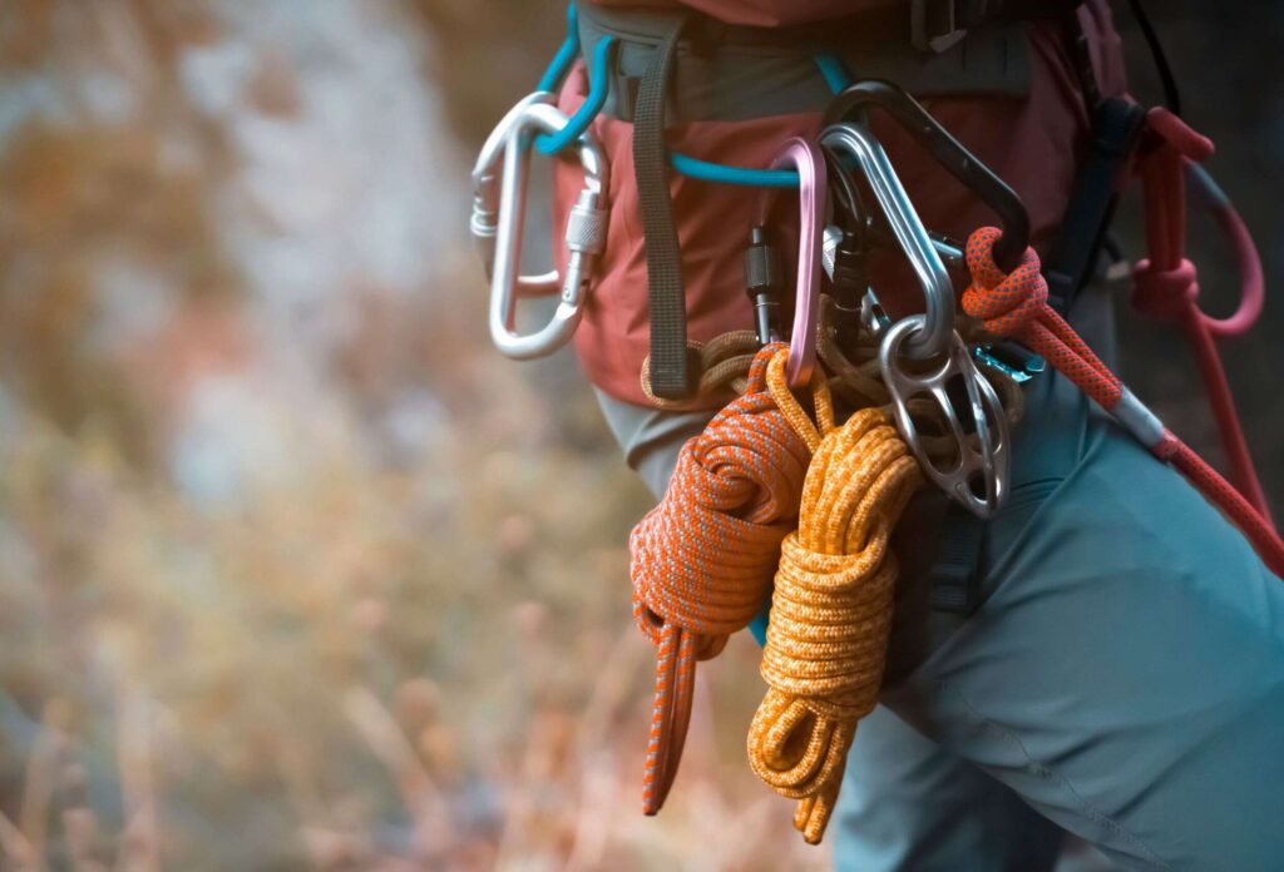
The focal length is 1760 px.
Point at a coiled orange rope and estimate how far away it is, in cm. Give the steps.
Position in the image: (830, 614)
Edge pixels: (803, 833), (868, 411)
Span in pixels = sqrt((868 - 803)^2 + (833 - 411)^2) = 427 px
Physical span: about 18.2 cm
Distance = focal length * physical span / span in pixels = 1760 * 18.2 / 427 = 75.0 cm
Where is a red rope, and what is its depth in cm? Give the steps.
Position in the image: (710, 555)
Edge pixels: (645, 809), (776, 343)
Span in pixels = sqrt((776 - 645)^2 + (809 - 343)^2) = 484 px
Physical span: about 21.3 cm
Distance = focal length * physical span / span in pixels = 1760 * 21.3 / 484 = 77.5 cm
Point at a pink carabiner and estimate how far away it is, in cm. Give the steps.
Position in the image: (808, 252)
Edge pixels: (803, 385), (808, 144)
Span in pixels = sqrt((808 - 803)^2 + (385 - 144)^2) = 241 px
Physical span: about 10.2 cm
Distance = focal length * physical span / span in pixels = 1760 * 10.2 / 241 = 74.5 cm
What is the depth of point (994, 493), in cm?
74.5
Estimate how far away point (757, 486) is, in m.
0.769
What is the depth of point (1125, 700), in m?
0.742
